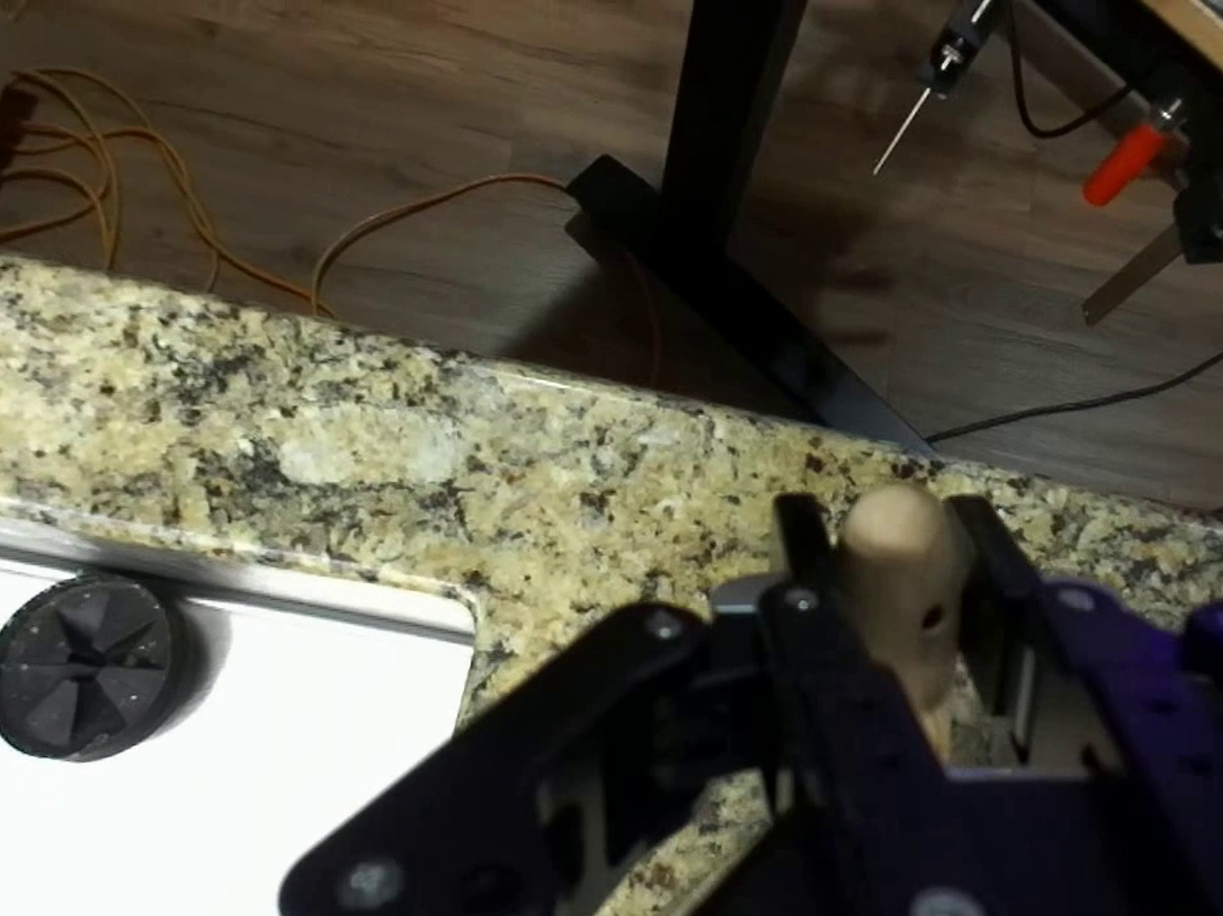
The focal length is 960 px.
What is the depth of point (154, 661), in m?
0.444
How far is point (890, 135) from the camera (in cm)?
142.2
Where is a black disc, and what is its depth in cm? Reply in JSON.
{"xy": [77, 667], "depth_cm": 44.1}
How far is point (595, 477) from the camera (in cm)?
35.9
